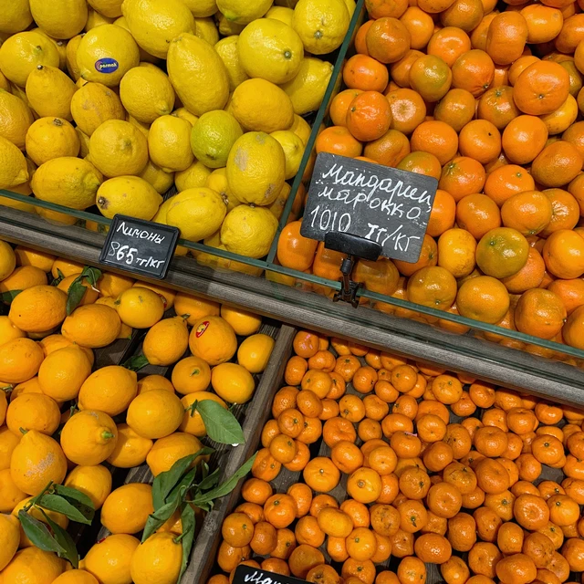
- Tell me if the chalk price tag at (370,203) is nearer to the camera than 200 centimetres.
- Yes.
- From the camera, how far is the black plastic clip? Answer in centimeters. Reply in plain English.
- 71.1 centimetres from the camera.
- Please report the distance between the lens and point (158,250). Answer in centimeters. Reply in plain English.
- Roughly 77.9 centimetres from the viewpoint.
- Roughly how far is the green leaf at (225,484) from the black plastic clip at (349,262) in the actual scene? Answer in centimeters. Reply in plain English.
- Straight line: 32.5 centimetres.
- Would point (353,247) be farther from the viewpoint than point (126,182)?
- No.
